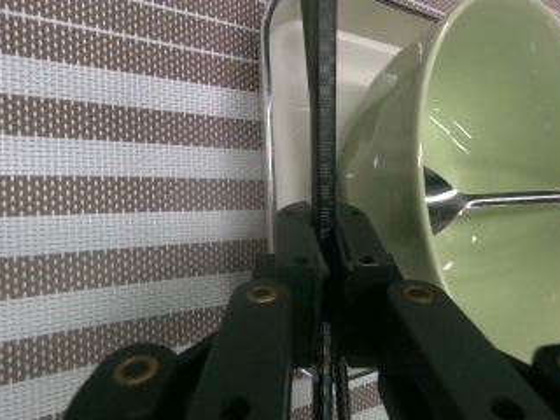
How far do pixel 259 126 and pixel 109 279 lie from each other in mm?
75

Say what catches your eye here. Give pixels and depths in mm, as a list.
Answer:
- pale green bowl (515,175): 174 mm
- white square plate (291,112): 148 mm
- spoon (541,195): 155 mm
- thin black chopstick (319,105): 86 mm
- striped placemat (86,175): 114 mm

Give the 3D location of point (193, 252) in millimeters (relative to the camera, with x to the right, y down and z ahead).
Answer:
(-30, 15, 130)

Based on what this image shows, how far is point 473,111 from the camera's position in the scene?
16.9cm

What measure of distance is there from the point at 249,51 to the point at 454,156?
0.11m

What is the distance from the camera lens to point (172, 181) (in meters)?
0.13

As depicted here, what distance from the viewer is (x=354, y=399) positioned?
16.5cm

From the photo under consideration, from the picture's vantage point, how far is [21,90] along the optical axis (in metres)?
0.11

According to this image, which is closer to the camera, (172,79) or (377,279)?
(377,279)

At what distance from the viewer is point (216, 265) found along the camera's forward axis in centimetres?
13.4

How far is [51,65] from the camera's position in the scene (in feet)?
0.36

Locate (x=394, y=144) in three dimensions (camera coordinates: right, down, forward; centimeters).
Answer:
(3.0, -1.7, 10.0)

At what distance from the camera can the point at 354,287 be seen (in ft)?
0.25

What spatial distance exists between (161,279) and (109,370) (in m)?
0.07

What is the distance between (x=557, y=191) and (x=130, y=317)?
6.70 inches

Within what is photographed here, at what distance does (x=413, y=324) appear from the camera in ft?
0.21

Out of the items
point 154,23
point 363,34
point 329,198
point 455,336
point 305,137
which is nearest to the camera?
point 455,336
